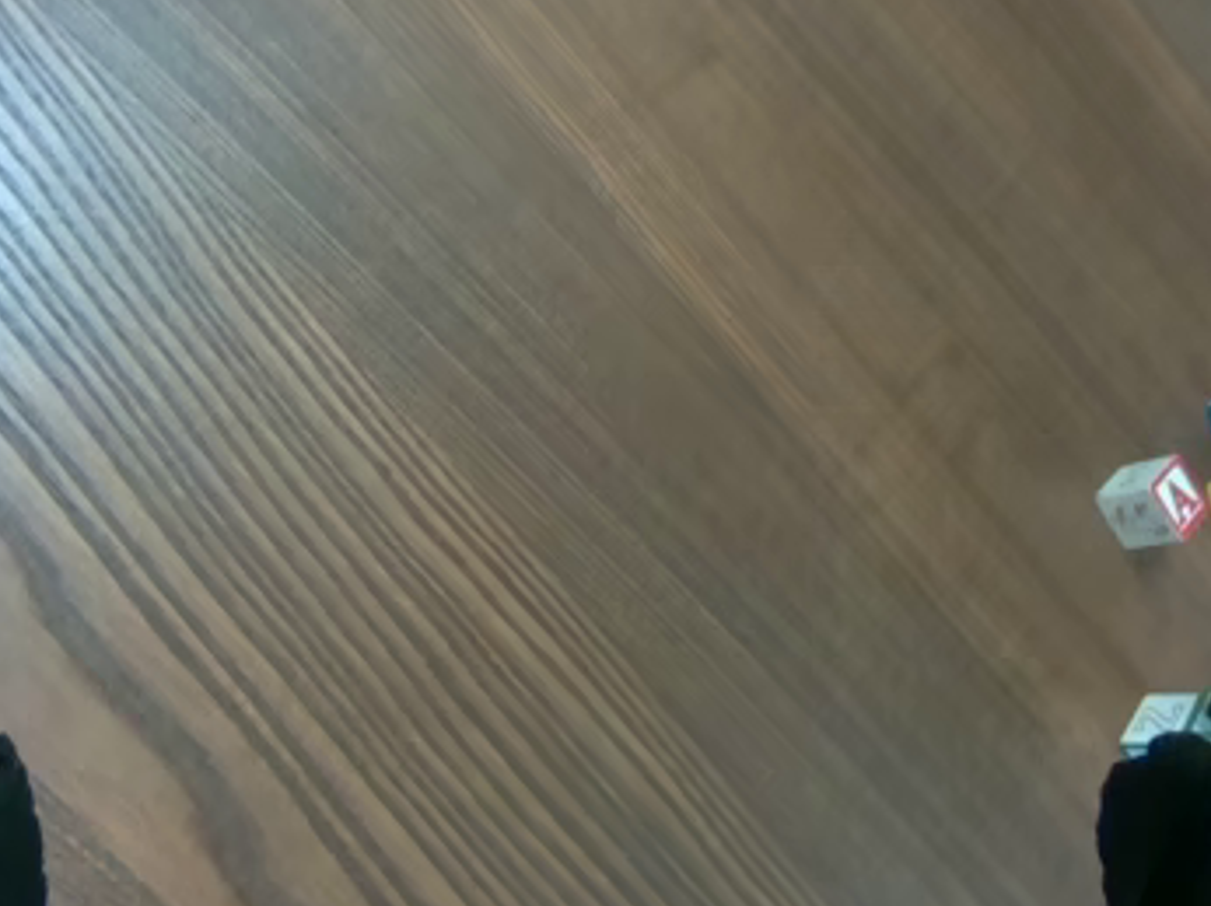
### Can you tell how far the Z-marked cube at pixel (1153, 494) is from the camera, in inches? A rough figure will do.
approximately 20 inches

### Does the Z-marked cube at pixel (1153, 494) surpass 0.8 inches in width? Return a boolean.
true

